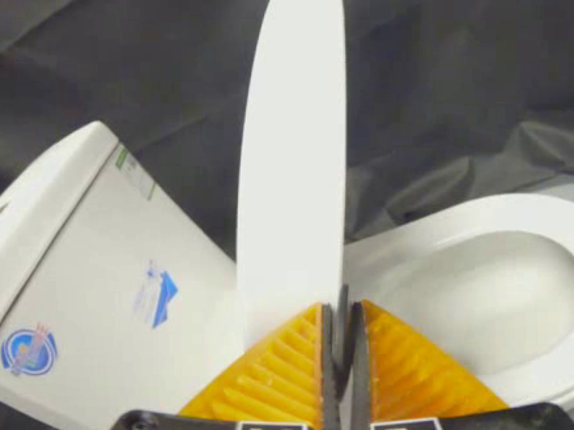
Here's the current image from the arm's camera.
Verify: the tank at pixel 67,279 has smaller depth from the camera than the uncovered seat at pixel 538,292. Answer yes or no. yes
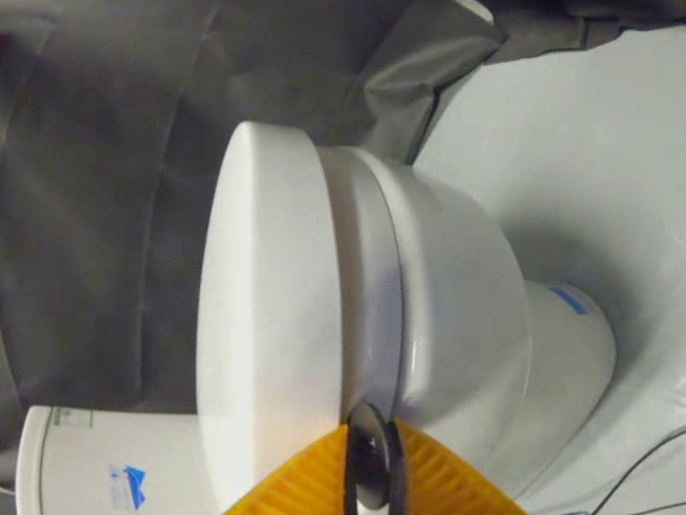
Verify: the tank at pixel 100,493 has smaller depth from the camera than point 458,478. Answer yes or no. no
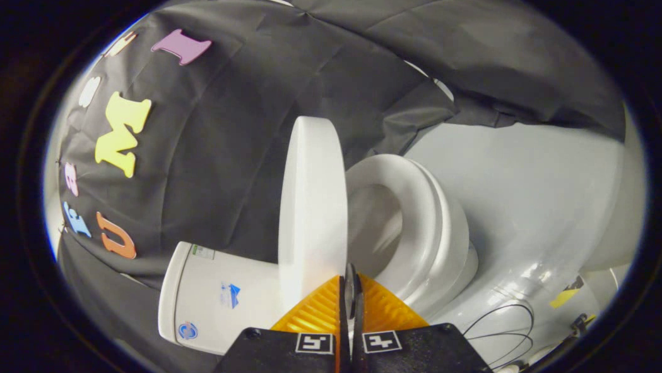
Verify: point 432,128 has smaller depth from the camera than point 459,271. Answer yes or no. no
